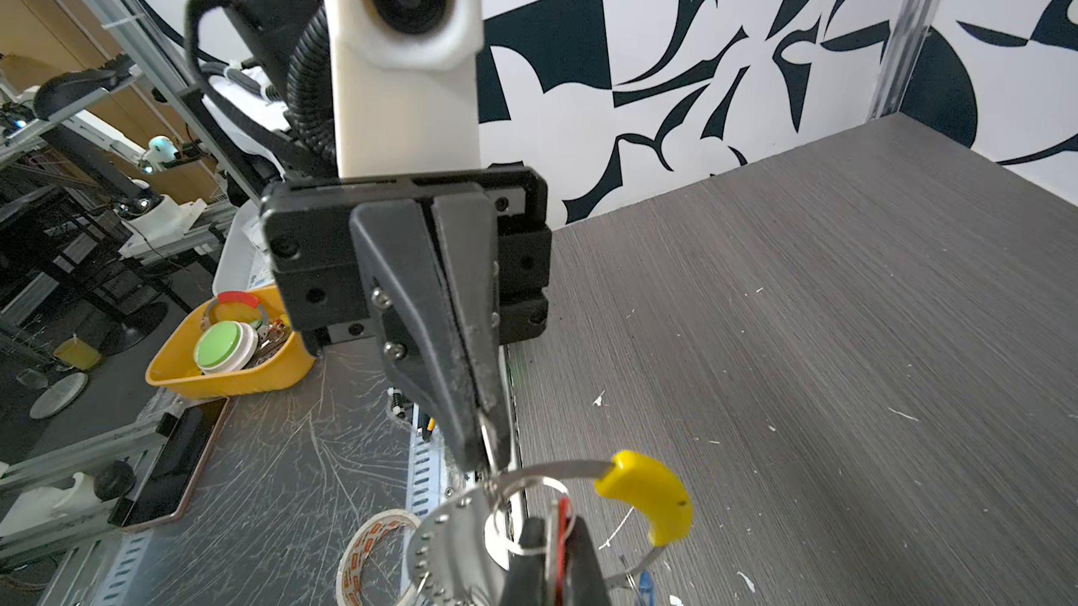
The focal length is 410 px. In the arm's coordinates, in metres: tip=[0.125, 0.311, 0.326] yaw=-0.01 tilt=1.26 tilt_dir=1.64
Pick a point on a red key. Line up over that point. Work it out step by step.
Red key: pixel (561, 553)
Where the gripper would land: (547, 537)
Gap right in the image ≈ 0.006 m
Gap up in the image ≈ -0.007 m
Image right, in the arm's axes = (cos(yaw), sin(yaw)) = (cos(-0.01), sin(-0.01)) = (1.000, -0.010)
Image up, in the arm's axes = (-sin(yaw), cos(yaw)) = (0.010, 1.000)
Move = gap right × image right + gap up × image up = 0.006 × (1.000, -0.010) + (-0.007) × (0.010, 1.000) = (0.006, -0.007) m
Goal = tip + move = (0.125, 0.311) + (0.006, -0.007) = (0.131, 0.304) m
Distance to move = √(0.006² + (-0.007)²) = 0.009 m
Lined up to begin with (within 0.02 m)? 0.009 < 0.02, so yes
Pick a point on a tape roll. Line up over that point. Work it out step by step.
Tape roll: pixel (369, 571)
Where the gripper would land: (547, 537)
Gap right in the image ≈ -0.259 m
Gap up in the image ≈ 0.081 m, ignoring height (the point only appears below the landing spot because of the viewpoint)
Image right, in the arm's axes = (cos(yaw), sin(yaw)) = (cos(-0.01), sin(-0.01)) = (1.000, -0.010)
Image up, in the arm's axes = (-sin(yaw), cos(yaw)) = (0.010, 1.000)
Move = gap right × image right + gap up × image up = -0.259 × (1.000, -0.010) + 0.081 × (0.010, 1.000) = (-0.258, 0.084) m
Goal = tip + move = (0.125, 0.311) + (-0.258, 0.084) = (-0.133, 0.395) m
Distance to move = √((-0.258)² + 0.084²) = 0.271 m
Lined up to begin with (within 0.02 m)? 0.271 ≥ 0.02, so no
